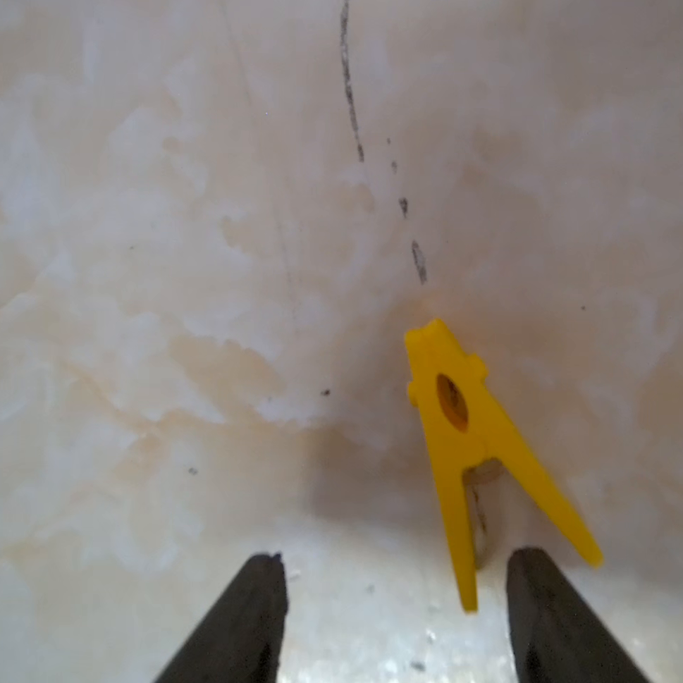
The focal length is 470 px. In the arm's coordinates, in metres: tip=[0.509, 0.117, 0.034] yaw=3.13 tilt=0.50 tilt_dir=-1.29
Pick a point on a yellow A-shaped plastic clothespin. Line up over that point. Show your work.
Yellow A-shaped plastic clothespin: pixel (473, 435)
Where the gripper would land: (399, 561)
Offset right in the image ≈ 0.017 m
Offset up in the image ≈ 0.030 m
Image right, in the arm's axes = (cos(yaw), sin(yaw)) = (cos(3.13), sin(3.13)) = (-1.000, 0.012)
Image up, in the arm's axes = (-sin(yaw), cos(yaw)) = (-0.012, -1.000)
Move = offset right · image right + offset up · image up = 0.017 · (-1.000, 0.012) + 0.030 · (-0.012, -1.000) = (-0.017, -0.030) m
Goal = tip + move = (0.509, 0.117) + (-0.017, -0.030) = (0.492, 0.087) m
Distance to move = √((-0.017)² + (-0.030)²) = 0.034 m
Already lined up (within 0.02 m)? 0.034 ≥ 0.02, so no
